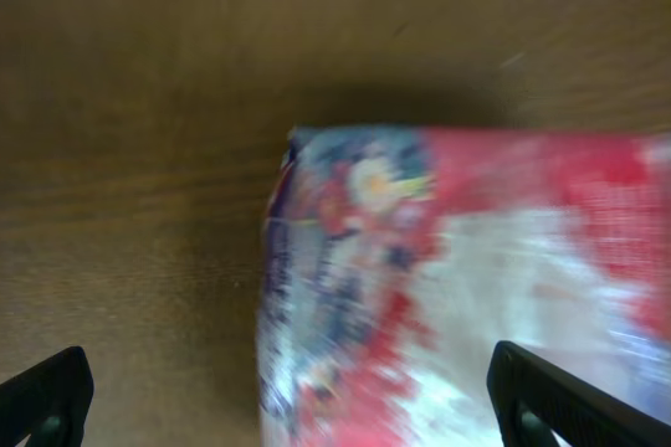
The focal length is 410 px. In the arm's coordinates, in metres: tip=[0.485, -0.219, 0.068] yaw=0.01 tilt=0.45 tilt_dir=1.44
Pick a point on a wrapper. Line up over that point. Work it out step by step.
Wrapper: at (461, 240)
Spot straight below the gripper: (285, 338)
Gap right in the image ≈ 0.051 m
Gap up in the image ≈ 0.029 m
Image right, in the arm's axes = (cos(yaw), sin(yaw)) = (cos(0.01), sin(0.01)) = (1.000, 0.010)
Image up, in the arm's axes = (-sin(yaw), cos(yaw)) = (-0.010, 1.000)
Move = gap right × image right + gap up × image up = 0.051 × (1.000, 0.010) + 0.029 × (-0.010, 1.000) = (0.051, 0.030) m
Goal = tip + move = (0.485, -0.219) + (0.051, 0.030) = (0.536, -0.189) m
Length of the move = √(0.051² + 0.030²) = 0.059 m
Lined up already (within 0.02 m)? 0.059 ≥ 0.02, so no
